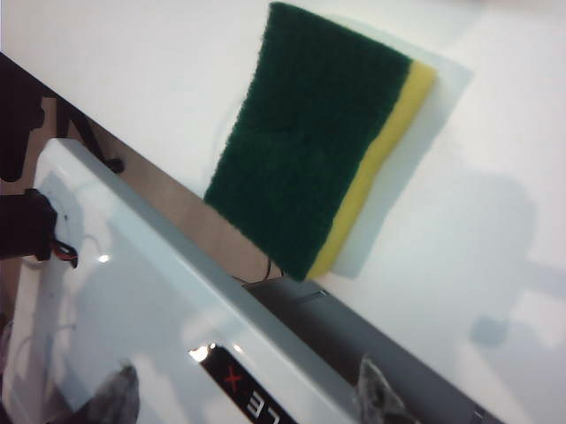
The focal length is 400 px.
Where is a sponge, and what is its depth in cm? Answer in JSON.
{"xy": [332, 99], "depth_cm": 16.0}
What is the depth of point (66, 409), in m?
0.42
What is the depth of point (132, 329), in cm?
32.5
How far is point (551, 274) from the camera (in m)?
0.14
